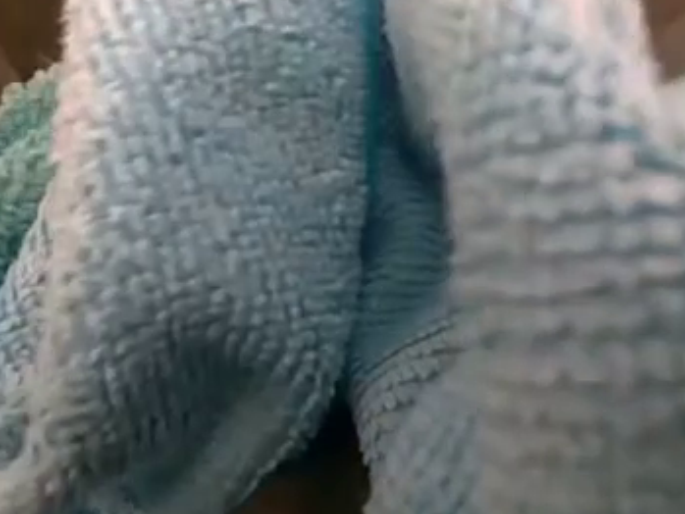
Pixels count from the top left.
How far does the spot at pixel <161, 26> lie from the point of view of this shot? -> 0.074 m
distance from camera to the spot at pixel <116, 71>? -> 0.073 m
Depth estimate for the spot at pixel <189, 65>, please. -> 0.075 m
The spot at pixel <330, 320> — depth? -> 0.078 m
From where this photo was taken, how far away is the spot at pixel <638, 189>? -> 0.050 m
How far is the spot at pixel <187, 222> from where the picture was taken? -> 0.073 m
